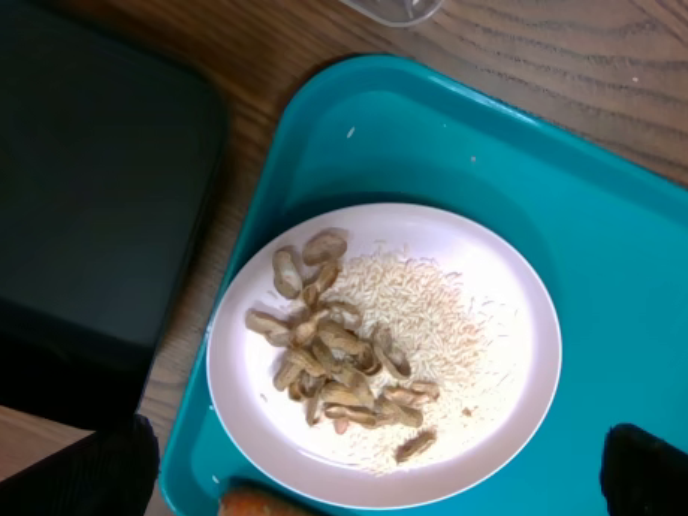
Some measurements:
For this image, determine the depth of the plate. Roughly is fine.
25cm
is the plate over 33cm wide
No
Estimate the distance between the camera and the carrot. Roughly is fine.
29cm
